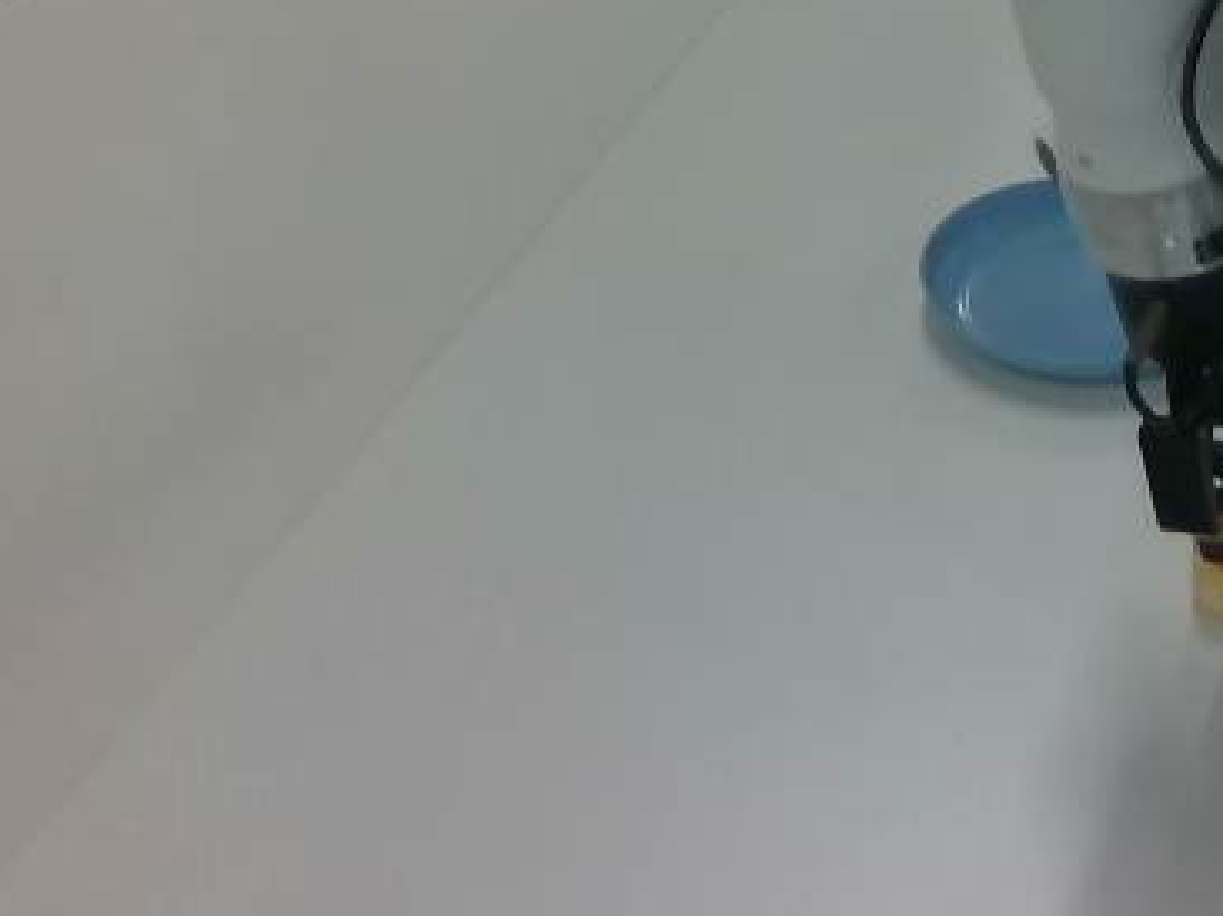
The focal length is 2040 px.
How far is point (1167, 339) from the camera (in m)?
0.884
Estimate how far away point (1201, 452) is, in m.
0.885
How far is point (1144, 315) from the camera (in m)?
0.882
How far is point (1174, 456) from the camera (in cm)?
88.6
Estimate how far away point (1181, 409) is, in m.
0.893
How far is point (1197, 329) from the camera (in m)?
0.875
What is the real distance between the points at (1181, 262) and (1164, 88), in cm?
8.6
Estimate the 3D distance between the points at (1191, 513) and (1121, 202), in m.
0.160
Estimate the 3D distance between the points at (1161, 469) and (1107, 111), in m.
0.177
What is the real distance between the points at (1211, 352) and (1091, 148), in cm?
11.8
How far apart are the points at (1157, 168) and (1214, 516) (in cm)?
17.6
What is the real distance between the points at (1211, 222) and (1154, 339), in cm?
7.5
